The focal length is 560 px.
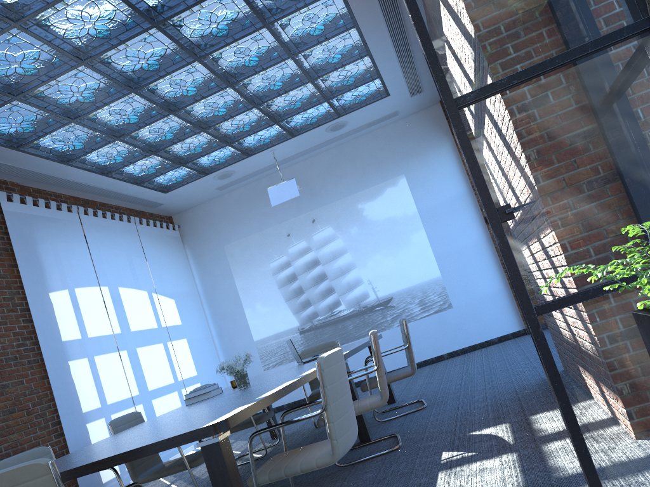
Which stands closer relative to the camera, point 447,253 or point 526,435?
point 526,435

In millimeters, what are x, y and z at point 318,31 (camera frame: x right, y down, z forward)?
(-69, -2447, 5861)

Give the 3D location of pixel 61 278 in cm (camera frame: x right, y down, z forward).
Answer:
(-326, 15, 696)

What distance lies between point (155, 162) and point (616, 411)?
23.0ft

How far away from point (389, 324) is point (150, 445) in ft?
23.1

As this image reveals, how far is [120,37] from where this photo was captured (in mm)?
4873

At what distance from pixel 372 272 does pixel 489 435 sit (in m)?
5.70

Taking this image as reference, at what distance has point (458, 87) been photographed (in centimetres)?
215

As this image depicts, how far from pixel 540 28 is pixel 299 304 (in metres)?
7.95

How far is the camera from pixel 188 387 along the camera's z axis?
28.9 ft

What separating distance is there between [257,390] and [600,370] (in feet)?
8.01

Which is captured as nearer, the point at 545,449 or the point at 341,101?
the point at 545,449

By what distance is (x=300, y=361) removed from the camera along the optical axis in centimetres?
571

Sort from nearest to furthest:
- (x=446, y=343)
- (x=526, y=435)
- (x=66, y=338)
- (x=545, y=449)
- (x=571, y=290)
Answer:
(x=571, y=290) → (x=545, y=449) → (x=526, y=435) → (x=66, y=338) → (x=446, y=343)

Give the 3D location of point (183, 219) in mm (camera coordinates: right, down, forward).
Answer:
(-2625, -856, 10406)

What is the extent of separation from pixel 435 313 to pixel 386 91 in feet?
11.8

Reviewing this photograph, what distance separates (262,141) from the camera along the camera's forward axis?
834cm

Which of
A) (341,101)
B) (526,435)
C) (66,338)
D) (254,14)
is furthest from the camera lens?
(341,101)

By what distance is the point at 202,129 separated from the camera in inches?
284

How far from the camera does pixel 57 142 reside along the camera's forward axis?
631cm

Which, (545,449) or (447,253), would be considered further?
(447,253)

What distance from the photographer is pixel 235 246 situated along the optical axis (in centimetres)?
1012

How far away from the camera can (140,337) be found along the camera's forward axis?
26.5 feet
